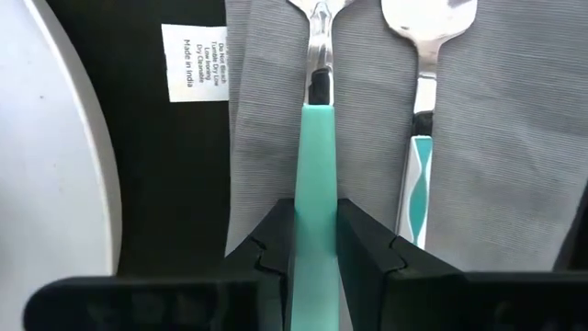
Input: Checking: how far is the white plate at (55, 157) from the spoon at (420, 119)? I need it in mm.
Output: Roughly 134 millimeters.
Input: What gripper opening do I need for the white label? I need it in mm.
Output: Roughly 22 millimeters.
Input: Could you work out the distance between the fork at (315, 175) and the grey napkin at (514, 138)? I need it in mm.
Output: Roughly 76 millimeters.
